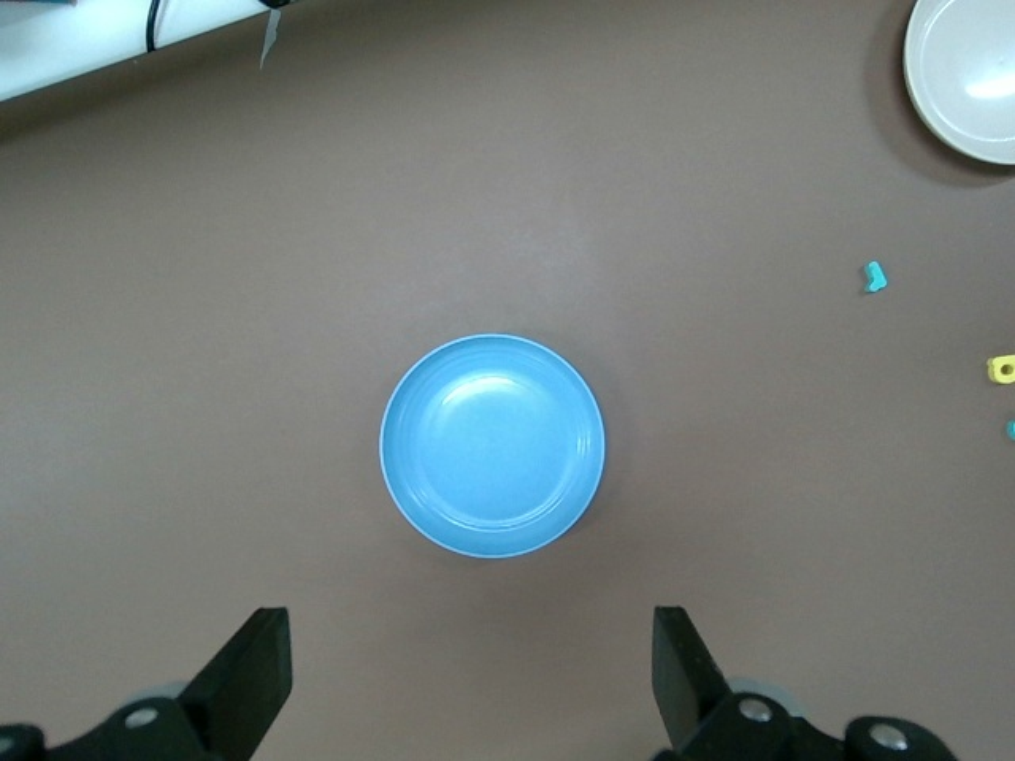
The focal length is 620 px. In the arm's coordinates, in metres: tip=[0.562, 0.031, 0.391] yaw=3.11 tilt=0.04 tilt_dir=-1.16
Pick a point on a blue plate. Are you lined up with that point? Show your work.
Blue plate: at (492, 446)
Going straight down, the gripper lands at: (508, 432)
Offset right in the picture ≈ -0.016 m
Offset up in the picture ≈ -0.012 m
Picture right, in the arm's axes = (cos(yaw), sin(yaw)) = (cos(3.11), sin(3.11)) = (-1.000, 0.032)
Picture up, in the arm's axes = (-sin(yaw), cos(yaw)) = (-0.032, -1.000)
Move = offset right × picture right + offset up × picture up = -0.016 × (-1.000, 0.032) + (-0.012) × (-0.032, -1.000) = (0.016, 0.011) m
New position = tip + move = (0.562, 0.031) + (0.016, 0.011) = (0.578, 0.042) m
Length of the move = √(0.016² + 0.011²) = 0.019 m
Lined up (within 0.02 m)? 0.019 < 0.02, so yes
